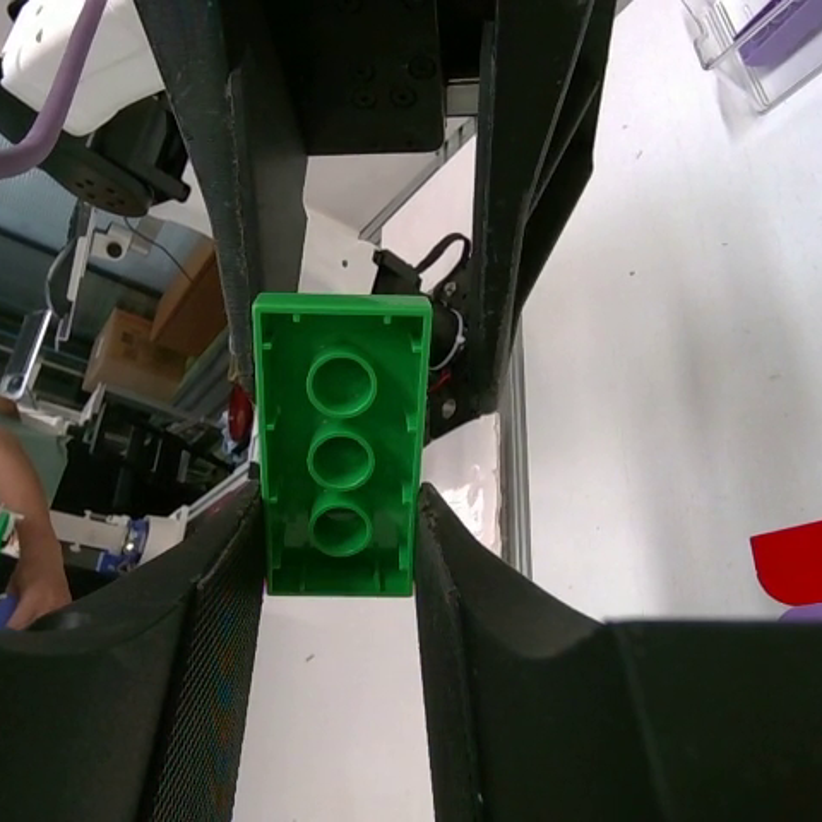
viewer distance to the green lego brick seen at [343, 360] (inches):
4.9
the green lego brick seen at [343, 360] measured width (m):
0.031
